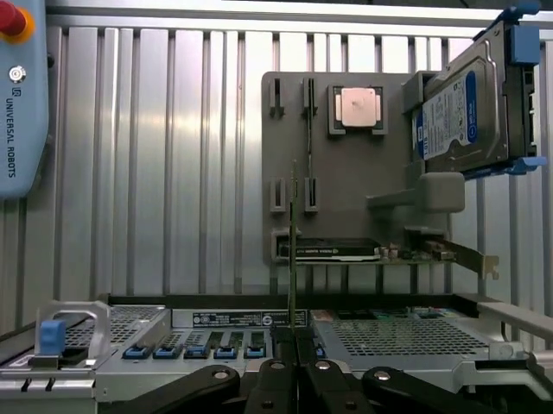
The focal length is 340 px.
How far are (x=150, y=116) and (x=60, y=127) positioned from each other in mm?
100

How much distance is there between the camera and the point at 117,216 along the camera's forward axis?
37.6cm

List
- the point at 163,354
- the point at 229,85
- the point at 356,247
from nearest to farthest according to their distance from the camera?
the point at 163,354 < the point at 356,247 < the point at 229,85

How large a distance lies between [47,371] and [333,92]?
349 millimetres

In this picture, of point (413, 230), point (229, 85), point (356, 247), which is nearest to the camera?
point (356, 247)

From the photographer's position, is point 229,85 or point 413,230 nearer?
point 413,230

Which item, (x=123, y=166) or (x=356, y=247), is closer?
(x=356, y=247)

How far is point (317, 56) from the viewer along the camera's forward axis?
0.39 metres

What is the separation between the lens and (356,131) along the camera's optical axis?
0.38m

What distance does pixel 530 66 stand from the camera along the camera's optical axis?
0.783 ft

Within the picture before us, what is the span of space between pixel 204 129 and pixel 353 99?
16.9cm

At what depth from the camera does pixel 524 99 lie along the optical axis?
0.24m

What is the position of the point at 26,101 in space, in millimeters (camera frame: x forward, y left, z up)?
(336, 249, 110)

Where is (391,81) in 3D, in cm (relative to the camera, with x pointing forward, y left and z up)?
(38.7, -13.3, 14.9)

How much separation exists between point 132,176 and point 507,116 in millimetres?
353

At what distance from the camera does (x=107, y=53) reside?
0.38 metres

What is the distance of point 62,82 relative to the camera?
37.8 cm

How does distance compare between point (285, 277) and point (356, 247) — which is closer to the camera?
point (356, 247)

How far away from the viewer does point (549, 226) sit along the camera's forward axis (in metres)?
0.40

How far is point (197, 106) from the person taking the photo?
1.260 ft

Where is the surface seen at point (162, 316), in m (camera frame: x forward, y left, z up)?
(0.329, 0.110, -0.103)

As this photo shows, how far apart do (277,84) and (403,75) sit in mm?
148

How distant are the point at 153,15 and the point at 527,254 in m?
0.52
